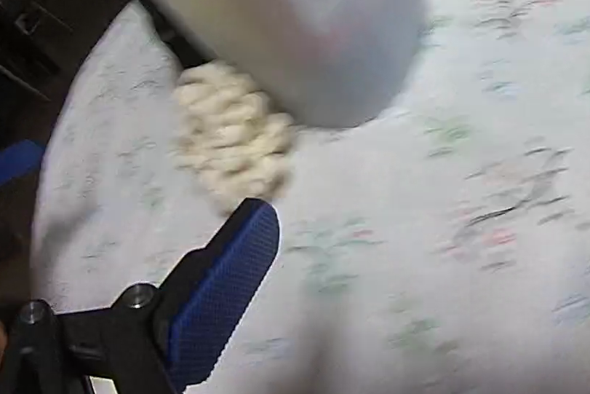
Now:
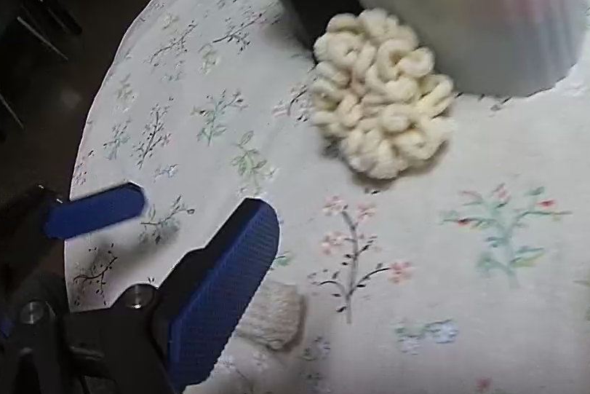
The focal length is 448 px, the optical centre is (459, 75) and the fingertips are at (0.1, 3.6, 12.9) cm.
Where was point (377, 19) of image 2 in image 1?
[214, 70]
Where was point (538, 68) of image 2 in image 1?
[355, 101]
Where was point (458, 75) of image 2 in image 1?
[297, 111]
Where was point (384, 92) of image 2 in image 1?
[222, 136]
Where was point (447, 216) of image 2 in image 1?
[286, 244]
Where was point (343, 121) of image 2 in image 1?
[195, 163]
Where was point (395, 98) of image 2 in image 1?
[229, 141]
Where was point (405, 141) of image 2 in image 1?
[246, 178]
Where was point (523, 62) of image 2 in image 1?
[339, 97]
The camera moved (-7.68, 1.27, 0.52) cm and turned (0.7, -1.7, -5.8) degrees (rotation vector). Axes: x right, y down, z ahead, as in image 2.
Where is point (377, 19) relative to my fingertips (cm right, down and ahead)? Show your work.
In image 1: (214, 70)
Lens distortion: too large to triangulate
Depth by eye ≈ 18.9 cm
Right of the camera = (x - centre x) × depth / focal length = (377 - 459) × 18.9 / 448 = -3.5 cm
Down from the camera = (y - centre y) × depth / focal length = (19 - 75) × 18.9 / 448 = -2.4 cm
From the fingertips = (right, down, depth) - fingertips = (-3.5, -2.4, 18.9) - (0.1, 3.6, 12.9) = (-3.6, -6.0, 6.0) cm
Between the fingers? no
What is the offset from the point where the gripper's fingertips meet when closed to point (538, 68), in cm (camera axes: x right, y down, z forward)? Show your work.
In image 1: (355, 101)
Lens distortion: small
Without the rotation = (355, 101) rotated by (-0.7, 1.7, 5.8) degrees = (366, 96)
Disparity in x = 366 - 538 = -172 px
Pixels from centre = 366 - 459 = -93 px
Depth = (focal length × move right - pixels from centre × move ahead) / disparity = (448 × (-7.68) - (-93) × 0.52) / (-172) = (-3440.64 - (-48.36)) / (-172) = -3392.28 / (-172) = 19.7 cm
Right of the camera = (x - centre x) × depth / focal length = (538 - 459) × 19.7 / 448 = 3.5 cm
Down from the camera = (y - centre y) × depth / focal length = (68 - 75) × 19.7 / 448 = -0.3 cm
From the fingertips = (right, down, depth) - fingertips = (3.5, -0.3, 19.7) - (0.1, 3.6, 12.9) = (3.4, -3.9, 6.8) cm
Between the fingers? no
